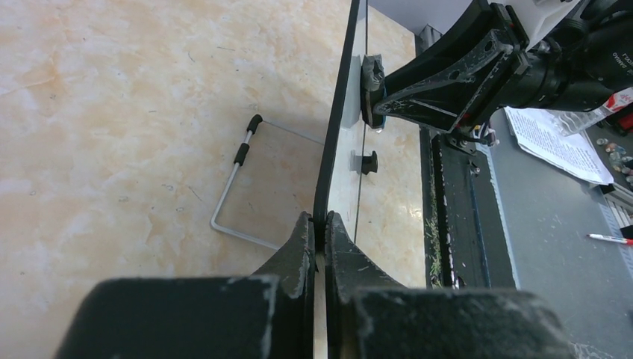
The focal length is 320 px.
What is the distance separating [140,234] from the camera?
270 millimetres

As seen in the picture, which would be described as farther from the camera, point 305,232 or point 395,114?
point 395,114

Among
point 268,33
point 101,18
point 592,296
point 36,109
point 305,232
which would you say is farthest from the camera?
point 592,296

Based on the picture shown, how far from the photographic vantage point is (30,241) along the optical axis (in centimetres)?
23.4

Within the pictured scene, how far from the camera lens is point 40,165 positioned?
26.1 cm

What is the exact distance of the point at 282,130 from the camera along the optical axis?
1.325ft

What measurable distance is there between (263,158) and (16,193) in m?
0.211

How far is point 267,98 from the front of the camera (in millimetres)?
421

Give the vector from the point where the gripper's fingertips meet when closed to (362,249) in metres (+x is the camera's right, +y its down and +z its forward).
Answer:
(0.047, 0.060, 0.220)

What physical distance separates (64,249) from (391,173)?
14.60 inches

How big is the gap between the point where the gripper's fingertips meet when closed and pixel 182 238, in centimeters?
18.5

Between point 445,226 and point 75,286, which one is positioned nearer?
point 75,286

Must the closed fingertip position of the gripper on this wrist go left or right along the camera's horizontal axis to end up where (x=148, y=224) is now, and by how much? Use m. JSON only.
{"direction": "left", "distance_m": 0.149}

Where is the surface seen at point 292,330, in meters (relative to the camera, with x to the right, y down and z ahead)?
(-0.005, 0.024, 0.050)

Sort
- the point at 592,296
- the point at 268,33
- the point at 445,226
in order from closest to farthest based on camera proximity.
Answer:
1. the point at 445,226
2. the point at 268,33
3. the point at 592,296

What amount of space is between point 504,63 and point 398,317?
26.8cm

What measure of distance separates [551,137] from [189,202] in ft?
2.803

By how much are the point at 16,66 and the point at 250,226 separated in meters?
0.258

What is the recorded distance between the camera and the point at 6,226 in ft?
0.762

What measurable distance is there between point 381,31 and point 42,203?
634 mm

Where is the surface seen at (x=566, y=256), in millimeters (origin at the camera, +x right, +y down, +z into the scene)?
(424, 134, 553)

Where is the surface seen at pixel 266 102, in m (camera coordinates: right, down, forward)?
(-0.072, -0.100, 0.416)

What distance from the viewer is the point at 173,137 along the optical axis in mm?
329

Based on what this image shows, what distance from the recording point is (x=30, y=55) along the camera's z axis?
304mm

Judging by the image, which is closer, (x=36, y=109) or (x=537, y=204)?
(x=36, y=109)

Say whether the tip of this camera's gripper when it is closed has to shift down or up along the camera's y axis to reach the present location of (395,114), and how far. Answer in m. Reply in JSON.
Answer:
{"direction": "up", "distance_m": 0.082}

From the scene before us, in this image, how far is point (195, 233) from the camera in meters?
0.291
